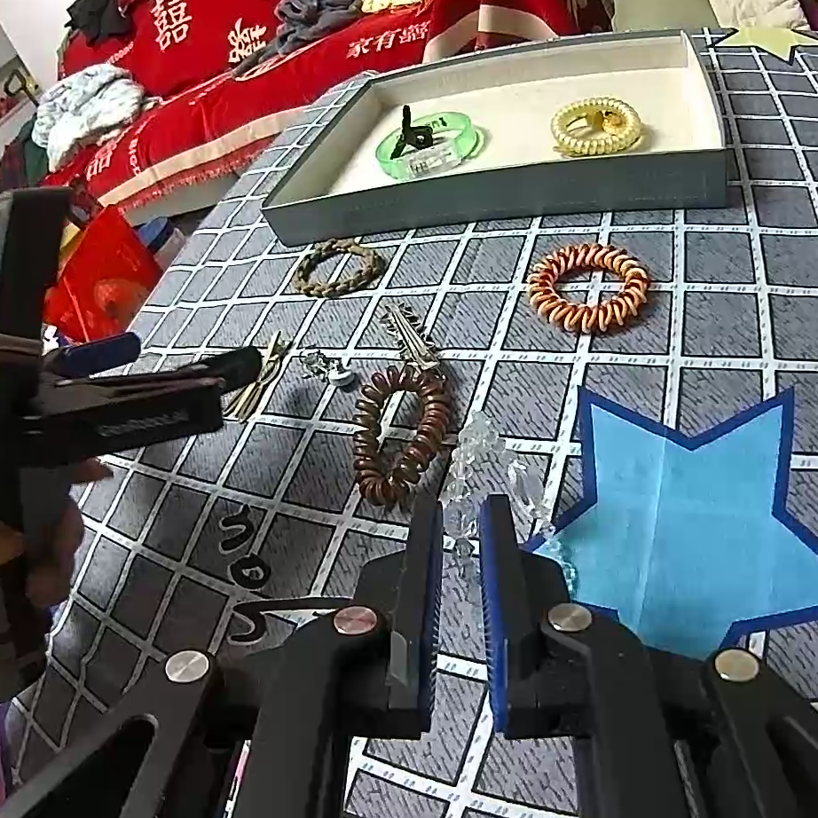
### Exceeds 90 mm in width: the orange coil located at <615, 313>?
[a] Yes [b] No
[b]

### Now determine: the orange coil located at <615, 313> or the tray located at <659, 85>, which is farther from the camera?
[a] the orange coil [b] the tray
[b]

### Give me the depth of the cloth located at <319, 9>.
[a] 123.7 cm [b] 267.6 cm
[a]

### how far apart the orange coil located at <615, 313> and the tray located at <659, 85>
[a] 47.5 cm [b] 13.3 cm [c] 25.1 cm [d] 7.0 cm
[c]

